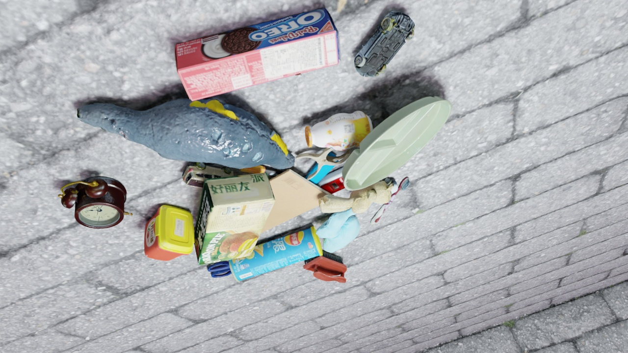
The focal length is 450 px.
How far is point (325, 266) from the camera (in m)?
1.167
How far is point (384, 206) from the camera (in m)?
1.036
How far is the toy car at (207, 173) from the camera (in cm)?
79.1
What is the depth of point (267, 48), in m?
0.560
